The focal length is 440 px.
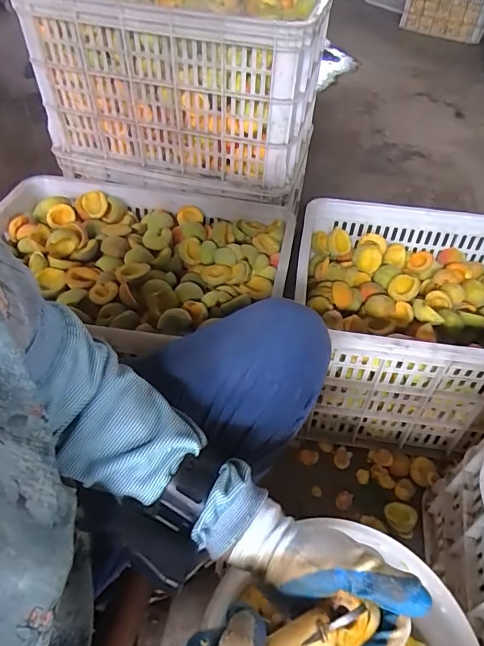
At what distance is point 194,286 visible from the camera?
68.7 cm

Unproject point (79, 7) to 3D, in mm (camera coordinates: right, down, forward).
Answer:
(-249, -483, 652)

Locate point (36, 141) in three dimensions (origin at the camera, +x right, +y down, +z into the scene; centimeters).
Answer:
(-88.0, -77.8, 186.0)

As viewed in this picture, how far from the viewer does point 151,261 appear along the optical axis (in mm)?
732

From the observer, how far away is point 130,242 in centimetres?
74.9

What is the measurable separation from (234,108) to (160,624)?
2.599ft

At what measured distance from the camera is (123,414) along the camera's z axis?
14.40 inches

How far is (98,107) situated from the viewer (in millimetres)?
788

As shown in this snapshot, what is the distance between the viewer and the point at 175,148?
2.729 ft

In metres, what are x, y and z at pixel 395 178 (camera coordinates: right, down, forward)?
(0.546, -0.515, 1.514)

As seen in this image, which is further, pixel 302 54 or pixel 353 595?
pixel 302 54

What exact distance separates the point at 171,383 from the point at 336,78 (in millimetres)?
2008

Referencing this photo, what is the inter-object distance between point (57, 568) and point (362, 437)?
0.620 m

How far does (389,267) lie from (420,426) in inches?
11.67

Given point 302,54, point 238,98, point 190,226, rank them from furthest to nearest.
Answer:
1. point 190,226
2. point 238,98
3. point 302,54

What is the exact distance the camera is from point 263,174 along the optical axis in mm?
833

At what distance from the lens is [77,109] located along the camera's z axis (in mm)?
799

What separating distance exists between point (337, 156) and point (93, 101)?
1.035 m

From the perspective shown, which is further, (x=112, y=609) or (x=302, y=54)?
(x=302, y=54)

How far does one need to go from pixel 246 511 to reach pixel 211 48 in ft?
2.141

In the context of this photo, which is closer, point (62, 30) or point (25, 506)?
point (25, 506)

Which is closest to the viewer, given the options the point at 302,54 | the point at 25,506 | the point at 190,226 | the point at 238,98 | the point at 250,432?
the point at 25,506

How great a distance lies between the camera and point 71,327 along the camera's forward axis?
0.335 metres
